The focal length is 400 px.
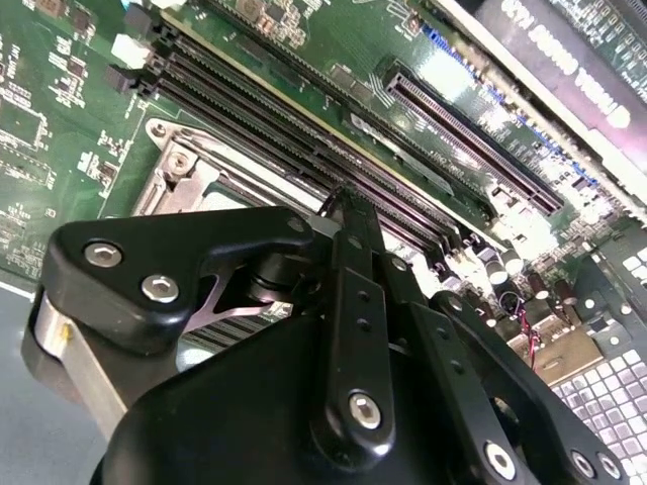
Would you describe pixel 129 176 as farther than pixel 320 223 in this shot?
Yes

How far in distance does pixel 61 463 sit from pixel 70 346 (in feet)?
0.44

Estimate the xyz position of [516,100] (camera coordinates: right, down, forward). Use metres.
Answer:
(0.036, -0.026, 0.074)

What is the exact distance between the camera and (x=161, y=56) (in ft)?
0.41

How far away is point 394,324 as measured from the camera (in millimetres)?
105

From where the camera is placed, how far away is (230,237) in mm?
98

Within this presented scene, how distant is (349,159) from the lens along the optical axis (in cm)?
16.0

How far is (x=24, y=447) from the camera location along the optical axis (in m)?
0.17

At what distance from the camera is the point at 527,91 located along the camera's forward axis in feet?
0.25

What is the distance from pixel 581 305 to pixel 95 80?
0.24 meters

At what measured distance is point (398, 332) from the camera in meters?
0.10

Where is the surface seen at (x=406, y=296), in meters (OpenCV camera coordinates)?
(0.024, 0.016, 0.112)

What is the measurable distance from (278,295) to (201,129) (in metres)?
0.08

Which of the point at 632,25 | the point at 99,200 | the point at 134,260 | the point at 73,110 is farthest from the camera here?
the point at 99,200

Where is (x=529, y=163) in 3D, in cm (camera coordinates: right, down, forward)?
(8.4, -3.1, 16.1)

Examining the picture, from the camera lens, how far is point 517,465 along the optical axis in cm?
6.6

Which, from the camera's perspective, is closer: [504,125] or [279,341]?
[279,341]

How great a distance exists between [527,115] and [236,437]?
0.08 meters

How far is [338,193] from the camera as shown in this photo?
153 millimetres

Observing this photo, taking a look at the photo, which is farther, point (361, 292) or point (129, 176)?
point (129, 176)

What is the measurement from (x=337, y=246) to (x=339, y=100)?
56 millimetres

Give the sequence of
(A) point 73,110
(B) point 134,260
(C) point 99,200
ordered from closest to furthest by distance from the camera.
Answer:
(B) point 134,260 < (A) point 73,110 < (C) point 99,200

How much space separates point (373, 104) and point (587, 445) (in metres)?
0.12
